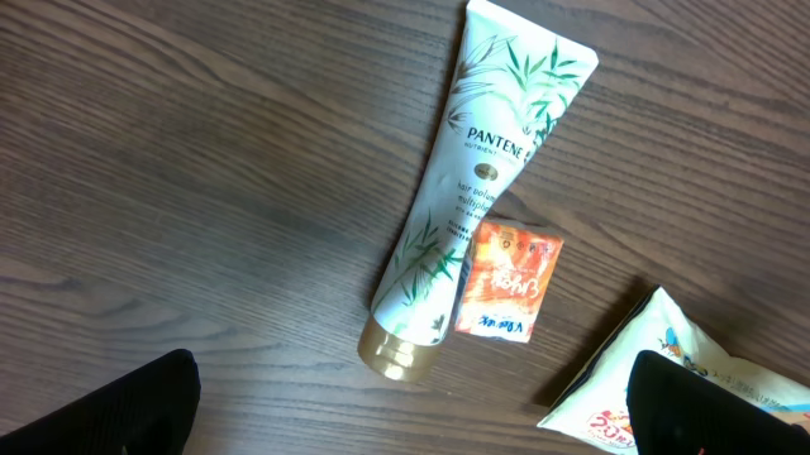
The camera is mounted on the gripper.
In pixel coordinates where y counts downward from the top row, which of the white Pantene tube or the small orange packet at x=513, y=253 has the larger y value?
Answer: The small orange packet
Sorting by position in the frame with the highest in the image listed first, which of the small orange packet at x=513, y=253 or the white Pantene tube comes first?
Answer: The white Pantene tube
